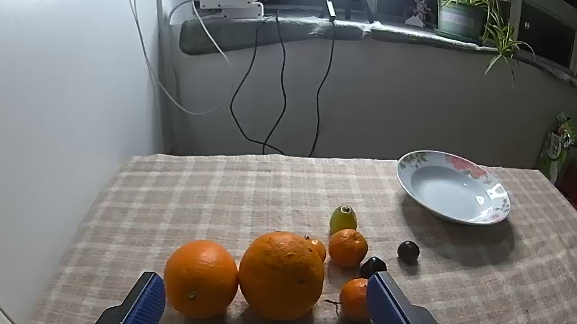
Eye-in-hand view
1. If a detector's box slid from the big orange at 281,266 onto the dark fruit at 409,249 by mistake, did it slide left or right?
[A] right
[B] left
[A]
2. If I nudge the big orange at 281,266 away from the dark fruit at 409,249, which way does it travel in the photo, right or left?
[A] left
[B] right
[A]
